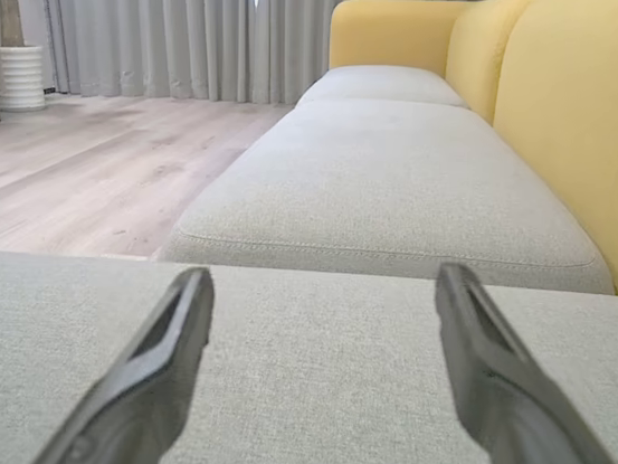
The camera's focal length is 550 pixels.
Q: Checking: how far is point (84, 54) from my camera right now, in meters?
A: Around 3.835 meters.
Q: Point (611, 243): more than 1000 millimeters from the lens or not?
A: nope
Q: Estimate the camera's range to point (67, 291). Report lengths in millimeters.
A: About 432 millimeters from the camera.
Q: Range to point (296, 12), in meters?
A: Looks like 3.584 meters.
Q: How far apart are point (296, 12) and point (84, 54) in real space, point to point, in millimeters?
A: 1510 millimeters
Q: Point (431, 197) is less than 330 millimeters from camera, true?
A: nope
